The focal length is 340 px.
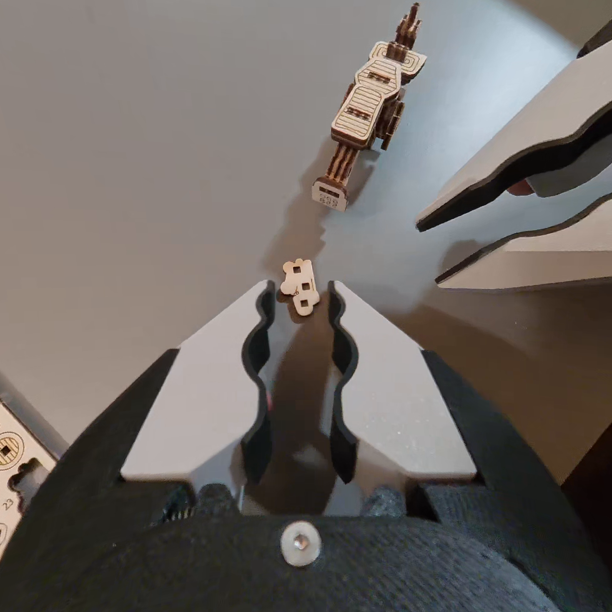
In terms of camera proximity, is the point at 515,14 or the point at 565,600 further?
the point at 515,14

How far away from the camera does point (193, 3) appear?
0.648ft

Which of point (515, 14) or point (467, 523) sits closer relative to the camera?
point (467, 523)

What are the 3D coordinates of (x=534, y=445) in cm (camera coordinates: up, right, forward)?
(-5.9, 9.7, 14.0)

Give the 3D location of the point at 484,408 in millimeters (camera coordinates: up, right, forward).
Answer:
(-24, 41, 76)

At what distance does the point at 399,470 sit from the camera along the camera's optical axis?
2.50 inches

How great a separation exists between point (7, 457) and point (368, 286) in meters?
0.16

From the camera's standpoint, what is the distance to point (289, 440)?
0.14 m

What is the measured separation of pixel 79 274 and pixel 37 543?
13.1cm

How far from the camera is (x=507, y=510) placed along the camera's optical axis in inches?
2.25

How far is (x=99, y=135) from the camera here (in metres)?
0.17

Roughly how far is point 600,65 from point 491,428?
0.356 feet

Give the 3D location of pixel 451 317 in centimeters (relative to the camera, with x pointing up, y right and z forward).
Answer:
(-0.6, 6.7, 15.4)

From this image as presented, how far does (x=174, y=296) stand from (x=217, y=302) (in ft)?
0.07

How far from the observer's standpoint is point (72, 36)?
190 mm

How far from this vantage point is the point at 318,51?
191 mm

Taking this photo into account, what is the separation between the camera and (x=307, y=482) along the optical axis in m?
0.14

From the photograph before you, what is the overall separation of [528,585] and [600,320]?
156 mm

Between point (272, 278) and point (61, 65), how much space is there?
6.55 inches

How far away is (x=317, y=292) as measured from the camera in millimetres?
154
